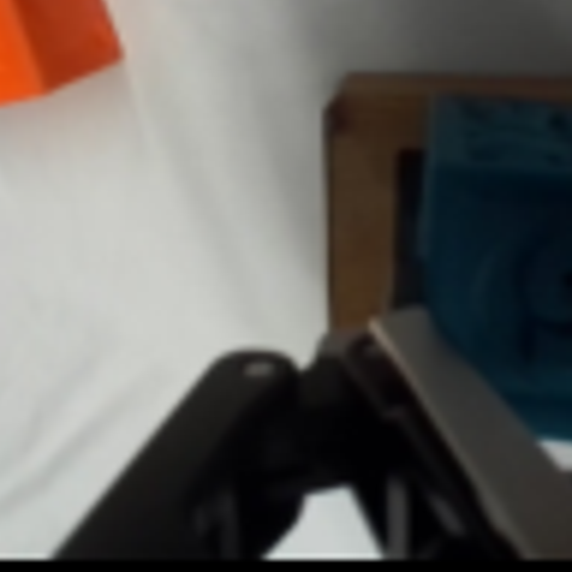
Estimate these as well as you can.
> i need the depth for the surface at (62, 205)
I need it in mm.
Roughly 268 millimetres from the viewpoint.
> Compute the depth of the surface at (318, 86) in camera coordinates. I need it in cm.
The depth is 23.0 centimetres.
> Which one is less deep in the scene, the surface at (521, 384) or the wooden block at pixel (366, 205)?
The surface at (521, 384).
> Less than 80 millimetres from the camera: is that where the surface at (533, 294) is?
no
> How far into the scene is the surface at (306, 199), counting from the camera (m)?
Depth: 0.249 metres.
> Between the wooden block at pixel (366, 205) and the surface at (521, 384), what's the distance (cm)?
8.8 centimetres or so.
